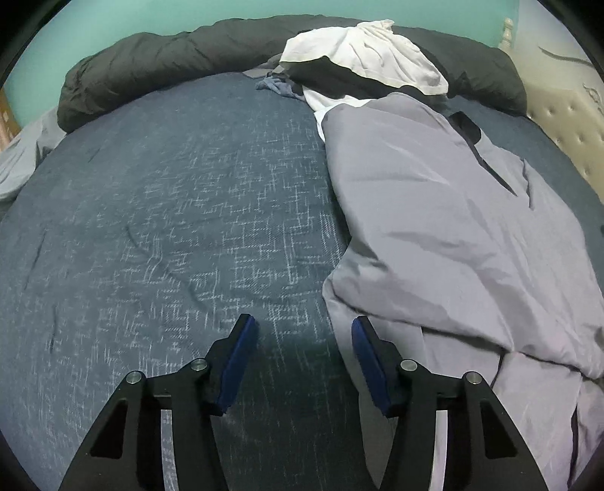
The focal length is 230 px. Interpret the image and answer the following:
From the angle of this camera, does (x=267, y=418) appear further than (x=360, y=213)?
No

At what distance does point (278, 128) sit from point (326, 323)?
0.809 feet

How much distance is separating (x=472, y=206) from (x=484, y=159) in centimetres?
19.7

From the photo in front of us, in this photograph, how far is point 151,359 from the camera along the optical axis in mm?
112

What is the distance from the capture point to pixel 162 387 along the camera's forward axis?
0.204 ft

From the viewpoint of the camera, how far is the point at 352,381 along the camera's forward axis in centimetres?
11.3

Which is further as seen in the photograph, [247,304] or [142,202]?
[142,202]

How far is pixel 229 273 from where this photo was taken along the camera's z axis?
0.149m

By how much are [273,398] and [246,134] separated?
27.9 cm

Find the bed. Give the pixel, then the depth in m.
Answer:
(170, 211), 0.182 m

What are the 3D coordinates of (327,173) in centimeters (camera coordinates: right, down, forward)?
(2.4, -7.9, 20.9)

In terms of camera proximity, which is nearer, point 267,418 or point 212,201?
point 267,418

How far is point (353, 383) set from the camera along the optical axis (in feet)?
0.366

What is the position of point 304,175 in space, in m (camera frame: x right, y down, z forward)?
(0.002, -0.076, 0.207)

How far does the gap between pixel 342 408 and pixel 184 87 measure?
0.664 m

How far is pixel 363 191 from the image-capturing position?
0.447ft

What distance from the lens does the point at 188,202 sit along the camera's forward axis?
18.7 centimetres

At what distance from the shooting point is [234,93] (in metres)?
0.360
